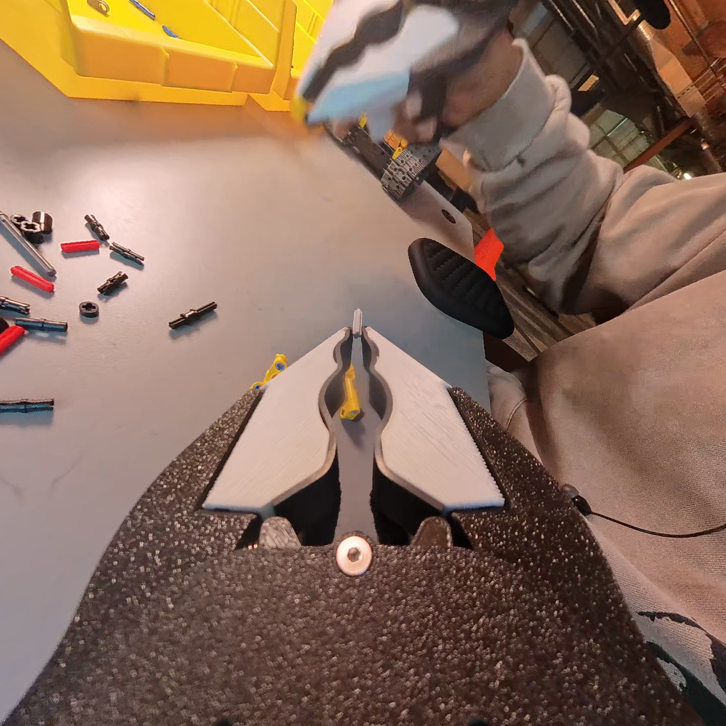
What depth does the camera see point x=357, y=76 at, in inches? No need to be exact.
7 inches.
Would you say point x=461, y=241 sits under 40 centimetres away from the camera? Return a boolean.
False
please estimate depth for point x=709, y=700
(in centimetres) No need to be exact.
14 centimetres.
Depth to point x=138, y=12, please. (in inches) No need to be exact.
12 inches.
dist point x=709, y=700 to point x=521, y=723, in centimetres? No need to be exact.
21 centimetres.
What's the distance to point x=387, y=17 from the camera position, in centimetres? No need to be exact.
18 centimetres.
